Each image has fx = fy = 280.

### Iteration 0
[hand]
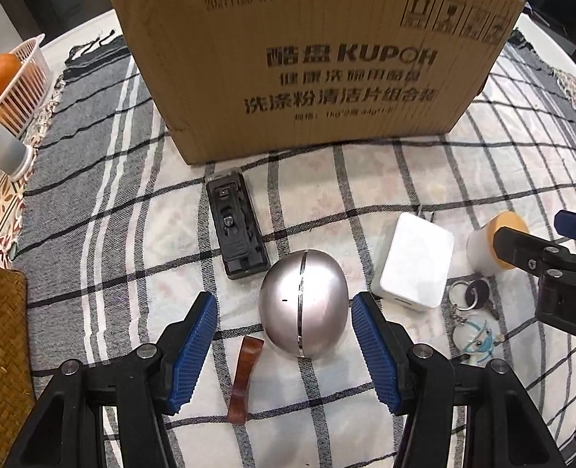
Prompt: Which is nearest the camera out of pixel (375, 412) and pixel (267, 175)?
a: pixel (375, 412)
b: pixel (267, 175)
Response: a

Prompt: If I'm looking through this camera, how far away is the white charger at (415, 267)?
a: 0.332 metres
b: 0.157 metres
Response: b

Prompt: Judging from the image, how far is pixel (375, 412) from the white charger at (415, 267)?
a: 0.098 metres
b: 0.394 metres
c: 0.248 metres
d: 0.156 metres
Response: a


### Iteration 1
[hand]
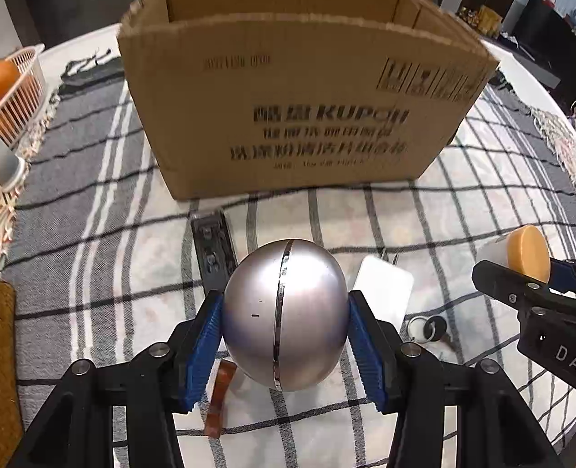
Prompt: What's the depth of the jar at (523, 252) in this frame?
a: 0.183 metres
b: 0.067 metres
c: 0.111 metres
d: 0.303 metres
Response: c


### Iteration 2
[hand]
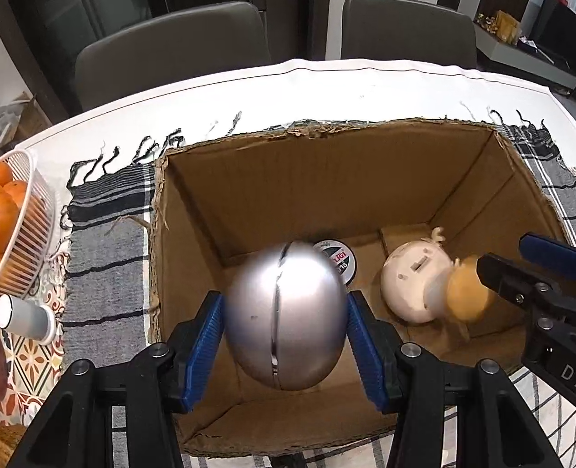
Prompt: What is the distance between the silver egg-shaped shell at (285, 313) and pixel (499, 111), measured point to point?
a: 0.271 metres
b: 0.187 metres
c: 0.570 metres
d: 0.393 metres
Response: c

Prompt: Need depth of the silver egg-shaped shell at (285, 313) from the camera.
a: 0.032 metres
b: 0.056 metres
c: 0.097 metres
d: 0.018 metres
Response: c

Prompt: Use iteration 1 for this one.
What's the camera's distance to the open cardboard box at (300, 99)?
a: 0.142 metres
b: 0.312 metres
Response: a

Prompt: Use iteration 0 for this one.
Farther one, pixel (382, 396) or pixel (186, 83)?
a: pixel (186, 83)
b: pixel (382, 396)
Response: a

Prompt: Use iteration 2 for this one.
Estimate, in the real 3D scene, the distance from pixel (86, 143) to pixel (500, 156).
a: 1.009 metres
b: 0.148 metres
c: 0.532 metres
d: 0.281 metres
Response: c

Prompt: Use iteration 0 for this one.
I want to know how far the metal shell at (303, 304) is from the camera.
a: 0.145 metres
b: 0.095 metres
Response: a

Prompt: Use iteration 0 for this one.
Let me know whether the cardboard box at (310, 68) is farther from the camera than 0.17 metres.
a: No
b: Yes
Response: a

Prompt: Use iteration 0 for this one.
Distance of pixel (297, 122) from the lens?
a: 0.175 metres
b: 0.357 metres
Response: a

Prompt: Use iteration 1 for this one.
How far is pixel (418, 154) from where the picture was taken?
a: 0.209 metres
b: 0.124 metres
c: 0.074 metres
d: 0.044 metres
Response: a

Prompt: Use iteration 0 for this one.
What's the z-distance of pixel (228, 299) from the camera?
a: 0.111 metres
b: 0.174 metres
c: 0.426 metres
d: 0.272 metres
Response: b

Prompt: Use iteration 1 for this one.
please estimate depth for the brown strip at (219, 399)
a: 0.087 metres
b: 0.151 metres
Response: b

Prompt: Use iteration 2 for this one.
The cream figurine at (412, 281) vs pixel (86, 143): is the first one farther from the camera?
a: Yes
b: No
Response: b

